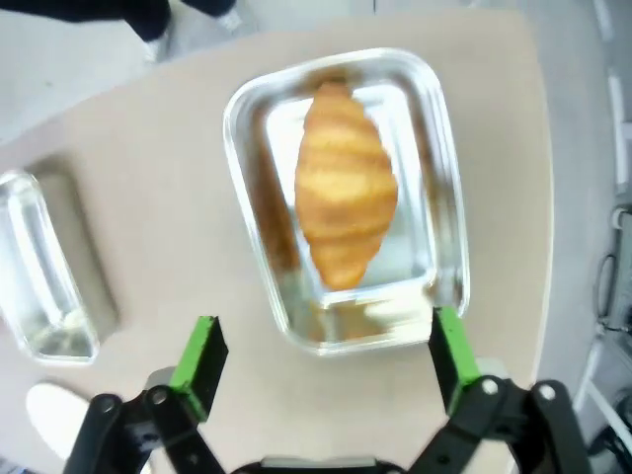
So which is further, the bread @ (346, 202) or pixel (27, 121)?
That's pixel (27, 121).

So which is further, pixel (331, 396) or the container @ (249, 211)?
That's pixel (331, 396).

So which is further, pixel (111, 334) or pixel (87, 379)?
That's pixel (87, 379).

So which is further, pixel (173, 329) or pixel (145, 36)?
That's pixel (145, 36).

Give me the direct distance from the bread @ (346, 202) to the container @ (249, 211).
That's roughly 0.058 metres.

